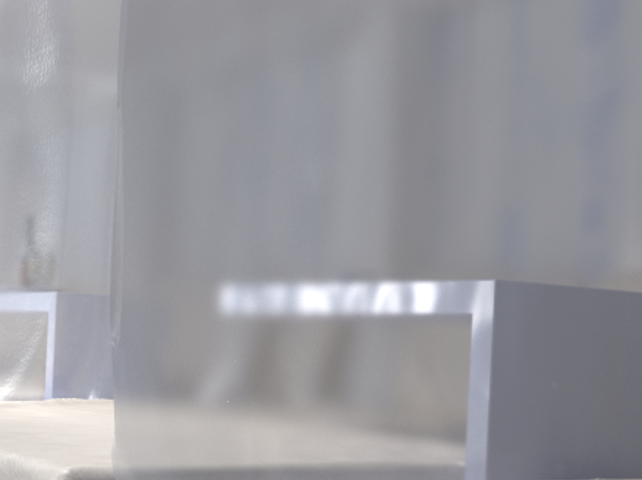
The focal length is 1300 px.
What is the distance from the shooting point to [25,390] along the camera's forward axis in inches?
162

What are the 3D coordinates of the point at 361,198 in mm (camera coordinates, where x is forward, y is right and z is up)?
(2162, 67, 68)

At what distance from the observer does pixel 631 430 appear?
2499mm

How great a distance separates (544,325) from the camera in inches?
93.4

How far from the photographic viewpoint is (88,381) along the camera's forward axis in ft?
14.0

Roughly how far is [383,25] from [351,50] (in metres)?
0.09

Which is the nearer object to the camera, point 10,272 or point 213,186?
point 213,186

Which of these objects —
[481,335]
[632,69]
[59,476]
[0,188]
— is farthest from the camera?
[0,188]

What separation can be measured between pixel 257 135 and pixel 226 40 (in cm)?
15

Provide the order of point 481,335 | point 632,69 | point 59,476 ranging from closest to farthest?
point 59,476 < point 481,335 < point 632,69

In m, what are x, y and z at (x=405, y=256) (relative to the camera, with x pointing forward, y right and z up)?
(2.23, 0.14, -0.03)

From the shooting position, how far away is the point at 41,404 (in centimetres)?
358

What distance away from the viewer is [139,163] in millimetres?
1986

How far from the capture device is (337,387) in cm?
214

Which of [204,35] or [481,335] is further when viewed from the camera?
[481,335]

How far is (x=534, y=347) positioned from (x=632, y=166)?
0.44 m

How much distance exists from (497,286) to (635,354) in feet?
1.25

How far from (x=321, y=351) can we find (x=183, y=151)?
1.29 ft

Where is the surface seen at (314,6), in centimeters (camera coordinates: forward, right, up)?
(215, -1, 38)

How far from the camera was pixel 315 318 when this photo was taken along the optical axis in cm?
210

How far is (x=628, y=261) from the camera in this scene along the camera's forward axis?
8.26 ft

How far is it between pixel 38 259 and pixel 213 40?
2273 millimetres

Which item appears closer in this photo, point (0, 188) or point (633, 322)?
point (633, 322)
